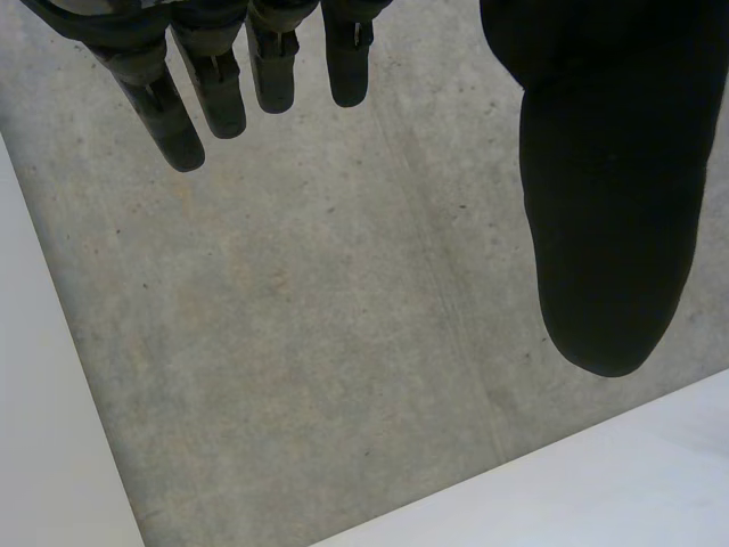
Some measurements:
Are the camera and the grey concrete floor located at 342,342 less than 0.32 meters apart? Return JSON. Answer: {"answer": false}
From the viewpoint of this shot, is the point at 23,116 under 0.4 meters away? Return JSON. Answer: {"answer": false}
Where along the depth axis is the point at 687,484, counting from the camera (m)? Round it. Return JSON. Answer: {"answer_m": 0.55}
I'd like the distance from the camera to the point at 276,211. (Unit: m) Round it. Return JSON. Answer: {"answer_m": 0.71}
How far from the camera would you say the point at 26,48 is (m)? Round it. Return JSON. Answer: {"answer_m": 0.67}
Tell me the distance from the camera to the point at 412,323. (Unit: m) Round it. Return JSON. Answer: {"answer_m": 0.73}
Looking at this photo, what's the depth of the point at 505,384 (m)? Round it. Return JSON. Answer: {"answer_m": 0.74}
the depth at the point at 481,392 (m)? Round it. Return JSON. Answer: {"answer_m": 0.74}
